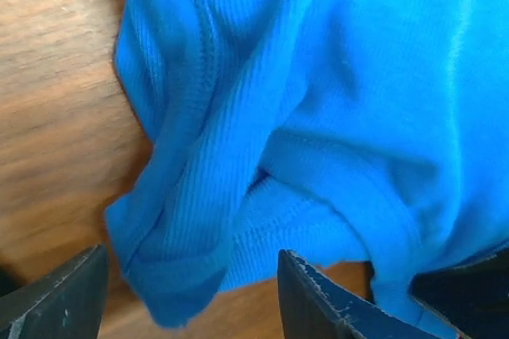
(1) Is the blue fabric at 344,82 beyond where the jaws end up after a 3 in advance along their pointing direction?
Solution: No.
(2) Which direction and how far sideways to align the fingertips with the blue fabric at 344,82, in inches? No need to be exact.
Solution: Right: 2 in.
